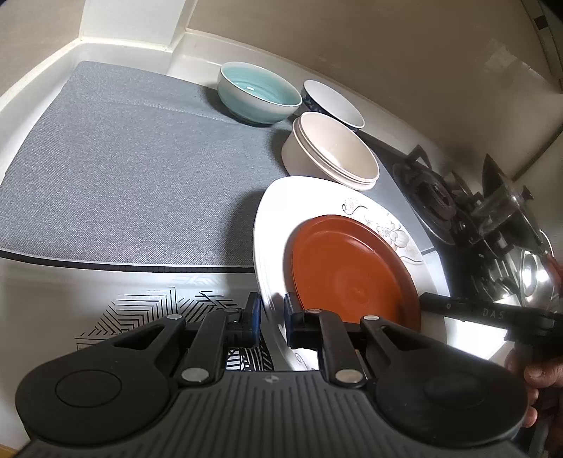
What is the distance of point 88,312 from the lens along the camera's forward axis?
0.132m

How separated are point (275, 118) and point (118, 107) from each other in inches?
7.82

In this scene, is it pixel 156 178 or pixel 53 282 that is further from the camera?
pixel 156 178

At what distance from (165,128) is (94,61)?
0.188 m

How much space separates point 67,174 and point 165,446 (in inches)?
8.85

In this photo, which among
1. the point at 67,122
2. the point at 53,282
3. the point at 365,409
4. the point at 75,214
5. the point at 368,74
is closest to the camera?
the point at 365,409

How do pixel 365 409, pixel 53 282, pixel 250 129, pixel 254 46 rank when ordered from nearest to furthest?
pixel 365 409 → pixel 53 282 → pixel 250 129 → pixel 254 46

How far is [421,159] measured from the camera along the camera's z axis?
19.48 inches

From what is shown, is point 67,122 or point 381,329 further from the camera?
point 67,122

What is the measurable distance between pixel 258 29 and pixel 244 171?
0.347m

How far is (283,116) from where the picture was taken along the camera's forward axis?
1.065 feet

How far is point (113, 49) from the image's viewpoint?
241 millimetres

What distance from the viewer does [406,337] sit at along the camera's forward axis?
0.255 feet

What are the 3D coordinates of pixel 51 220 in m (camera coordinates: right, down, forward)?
(-0.169, -0.013, 0.144)

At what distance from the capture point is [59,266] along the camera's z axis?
134 mm

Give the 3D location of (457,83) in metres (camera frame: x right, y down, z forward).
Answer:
(0.504, -0.428, 0.506)

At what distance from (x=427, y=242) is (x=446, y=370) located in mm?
315

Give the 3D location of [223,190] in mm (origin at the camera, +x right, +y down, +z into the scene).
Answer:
(-50, -44, 243)

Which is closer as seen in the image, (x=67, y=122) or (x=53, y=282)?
(x=53, y=282)

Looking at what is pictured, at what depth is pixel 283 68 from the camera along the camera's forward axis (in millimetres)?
458

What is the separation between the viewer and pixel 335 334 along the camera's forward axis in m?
0.085

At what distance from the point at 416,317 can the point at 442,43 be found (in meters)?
0.639

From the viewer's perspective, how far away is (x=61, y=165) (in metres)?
0.167
